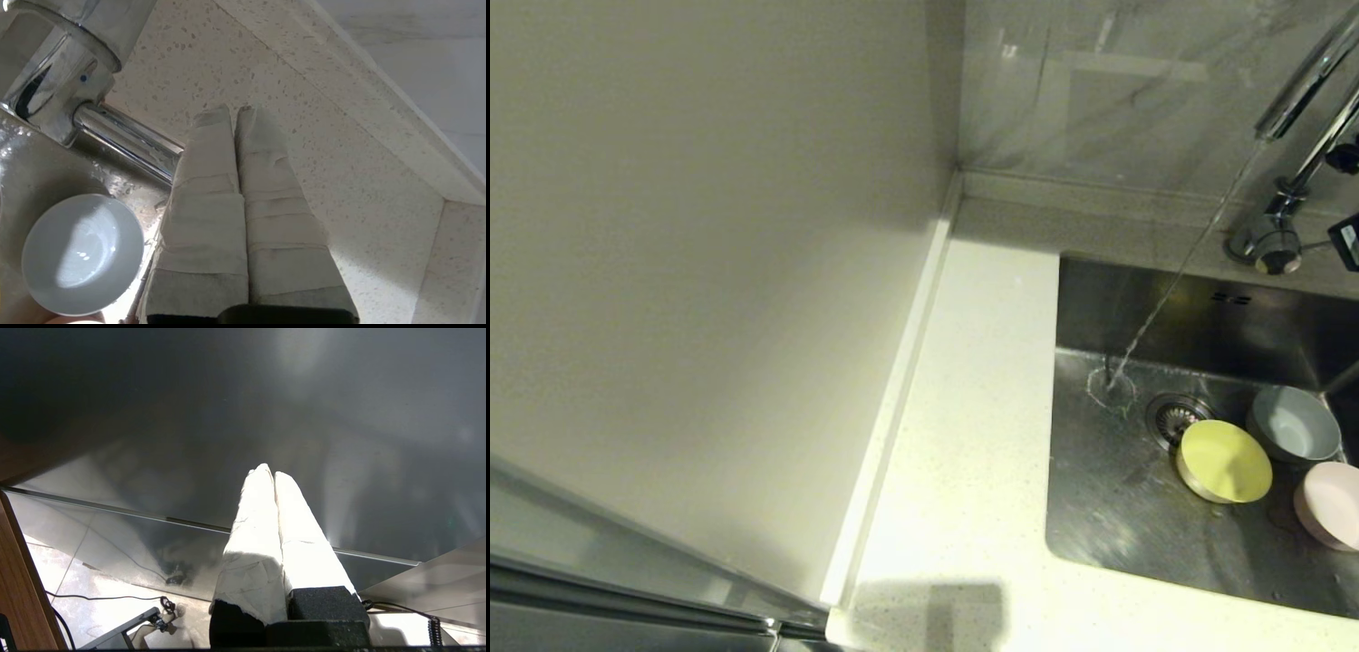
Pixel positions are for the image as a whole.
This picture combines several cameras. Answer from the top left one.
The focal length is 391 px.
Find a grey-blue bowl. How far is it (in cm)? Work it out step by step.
Location: (82, 252)
Edge pixels: (42, 214), (122, 294)
Apparent size = sqrt((122 - 42)^2 + (294 - 214)^2) = 113 px
Actual size: about 11.5 cm
Distance = focal length * actual size / apparent size = 391 * 11.5 / 113 = 39.8 cm
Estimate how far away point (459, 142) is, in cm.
29.5
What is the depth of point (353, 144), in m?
0.302
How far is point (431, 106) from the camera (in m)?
0.265
